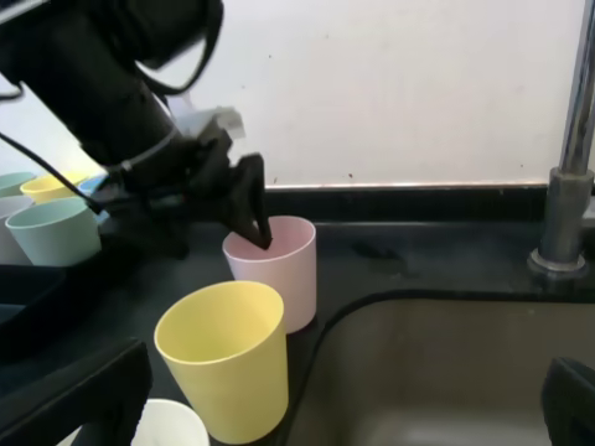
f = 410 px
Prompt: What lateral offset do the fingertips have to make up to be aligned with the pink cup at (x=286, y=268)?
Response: 4.9 cm left

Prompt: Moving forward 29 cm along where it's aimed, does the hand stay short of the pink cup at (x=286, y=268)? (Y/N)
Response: N

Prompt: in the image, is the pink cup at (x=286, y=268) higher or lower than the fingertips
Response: higher

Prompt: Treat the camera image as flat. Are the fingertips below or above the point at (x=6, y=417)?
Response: above

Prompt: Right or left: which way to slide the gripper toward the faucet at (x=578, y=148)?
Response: right

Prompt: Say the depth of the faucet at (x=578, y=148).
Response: about 34.0 cm

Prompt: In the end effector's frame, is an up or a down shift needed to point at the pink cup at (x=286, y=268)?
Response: down

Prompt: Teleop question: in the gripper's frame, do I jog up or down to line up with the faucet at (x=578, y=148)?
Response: down

